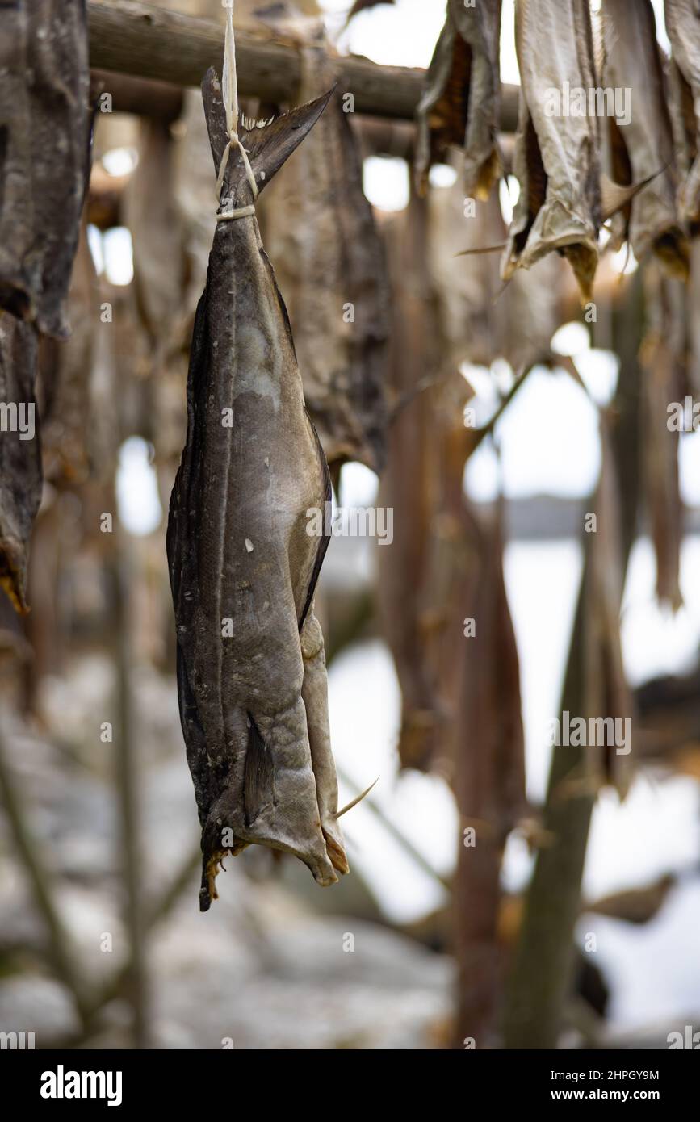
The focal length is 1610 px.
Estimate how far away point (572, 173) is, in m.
1.203
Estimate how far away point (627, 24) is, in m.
1.334
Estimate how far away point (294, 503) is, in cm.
111.6
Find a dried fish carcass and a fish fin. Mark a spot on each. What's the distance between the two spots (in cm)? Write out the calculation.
Dried fish carcass: at (251, 541), depth ~ 111.1 cm
Fish fin: at (259, 134), depth ~ 113.3 cm
Offset in the image plane ~ 28.7 cm
Depth offset = 113.3 - 111.1 = 2.2 cm
Straight-line distance = sqrt(offset in the image plane**2 + depth offset**2) = sqrt(28.7**2 + 2.2**2) = 28.8 cm
